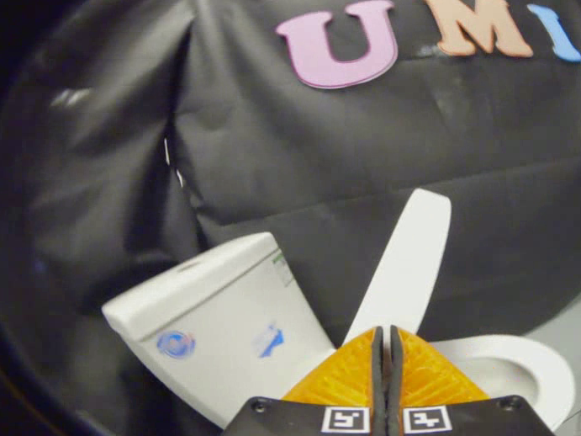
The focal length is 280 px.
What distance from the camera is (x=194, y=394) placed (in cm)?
24.3

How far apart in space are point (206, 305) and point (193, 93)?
68.2 cm

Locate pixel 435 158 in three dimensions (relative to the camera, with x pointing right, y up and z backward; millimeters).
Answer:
(338, 170, -583)

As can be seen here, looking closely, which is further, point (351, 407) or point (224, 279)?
point (224, 279)

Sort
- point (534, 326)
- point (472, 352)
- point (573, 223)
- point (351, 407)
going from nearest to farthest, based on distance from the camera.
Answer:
1. point (351, 407)
2. point (472, 352)
3. point (573, 223)
4. point (534, 326)

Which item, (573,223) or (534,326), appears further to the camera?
(534,326)

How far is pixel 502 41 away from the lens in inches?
17.34

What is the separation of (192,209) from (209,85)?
0.399 meters

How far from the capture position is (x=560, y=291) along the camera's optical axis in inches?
20.87

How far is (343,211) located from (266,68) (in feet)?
1.635

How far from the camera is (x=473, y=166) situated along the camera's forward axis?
55.6 cm

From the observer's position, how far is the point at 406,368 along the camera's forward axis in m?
0.089

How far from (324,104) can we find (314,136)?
0.319ft

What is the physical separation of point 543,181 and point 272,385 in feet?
2.709

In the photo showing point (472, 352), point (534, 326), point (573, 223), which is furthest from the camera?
point (534, 326)

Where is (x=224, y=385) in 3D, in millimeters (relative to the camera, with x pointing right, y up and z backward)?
(-106, -230, -280)

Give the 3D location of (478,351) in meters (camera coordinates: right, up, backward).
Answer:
(0.264, -0.241, -0.301)

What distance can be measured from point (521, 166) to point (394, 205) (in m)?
0.372

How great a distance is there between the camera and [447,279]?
621mm

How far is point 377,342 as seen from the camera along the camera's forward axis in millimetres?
115

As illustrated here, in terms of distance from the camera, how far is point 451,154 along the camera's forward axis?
569 millimetres

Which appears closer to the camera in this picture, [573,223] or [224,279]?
[224,279]

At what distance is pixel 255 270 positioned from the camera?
0.414 meters
